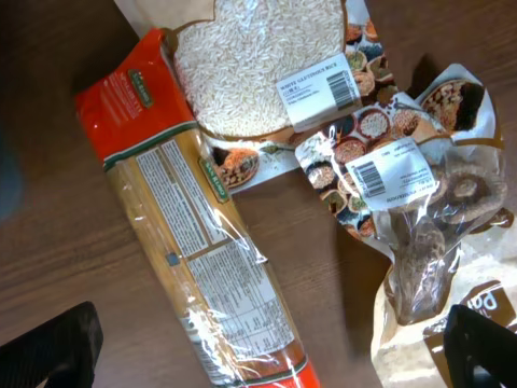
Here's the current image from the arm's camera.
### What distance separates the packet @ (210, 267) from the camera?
236 millimeters

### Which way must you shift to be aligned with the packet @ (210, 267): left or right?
left

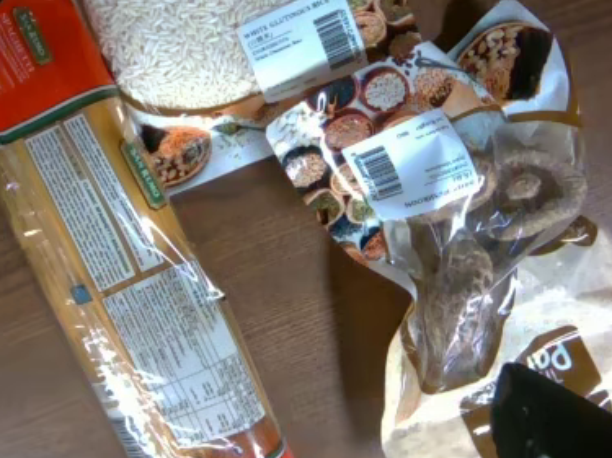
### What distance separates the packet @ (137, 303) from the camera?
236 millimeters

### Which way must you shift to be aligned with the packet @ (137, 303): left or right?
left

